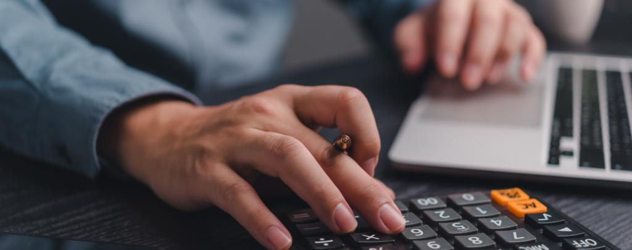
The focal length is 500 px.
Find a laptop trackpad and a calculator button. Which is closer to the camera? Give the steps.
Laptop trackpad: pixel (484, 102), depth ~ 35.6 cm
Calculator button: pixel (562, 231), depth ~ 19.3 cm
Comparison: 19.3 < 35.6
Answer: calculator button
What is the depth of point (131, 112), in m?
0.27
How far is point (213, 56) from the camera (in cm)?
50.7
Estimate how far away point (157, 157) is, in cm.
24.1
